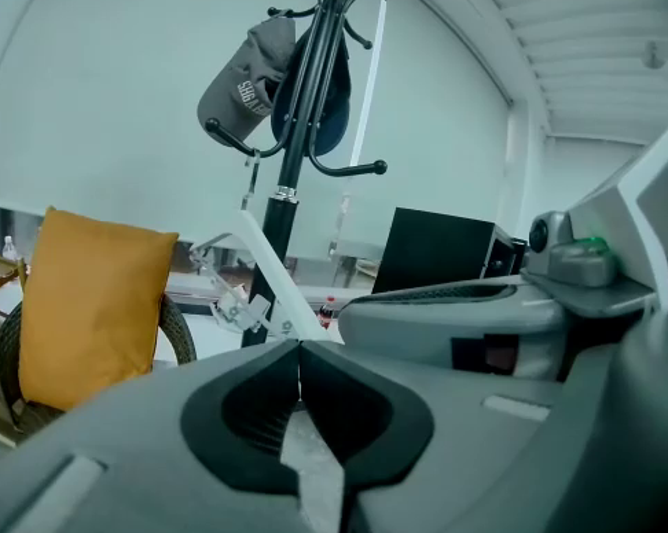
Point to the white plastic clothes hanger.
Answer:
(282, 286)

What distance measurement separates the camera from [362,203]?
92.5 cm

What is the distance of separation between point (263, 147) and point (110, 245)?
1.934 feet

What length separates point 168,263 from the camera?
0.44 metres

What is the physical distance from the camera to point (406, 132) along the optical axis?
36.11 inches

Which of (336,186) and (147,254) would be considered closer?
(147,254)

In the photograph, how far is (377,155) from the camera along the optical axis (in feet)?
2.90

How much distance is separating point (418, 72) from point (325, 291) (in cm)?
141.7

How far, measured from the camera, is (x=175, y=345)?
0.43 metres

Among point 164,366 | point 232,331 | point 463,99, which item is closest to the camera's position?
point 164,366

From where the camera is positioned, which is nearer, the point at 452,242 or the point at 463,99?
the point at 452,242

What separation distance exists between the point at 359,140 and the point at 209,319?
41.41 inches

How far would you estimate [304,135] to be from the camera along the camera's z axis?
0.29 metres

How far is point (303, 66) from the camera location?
0.24m

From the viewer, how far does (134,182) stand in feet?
1.56

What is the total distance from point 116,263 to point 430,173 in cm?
139.8

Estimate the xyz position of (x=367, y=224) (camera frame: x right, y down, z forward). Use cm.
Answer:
(16.2, -19.6, 97.5)

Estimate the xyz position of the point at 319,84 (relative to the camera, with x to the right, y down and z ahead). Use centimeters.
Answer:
(-1.3, -29.5, 26.4)
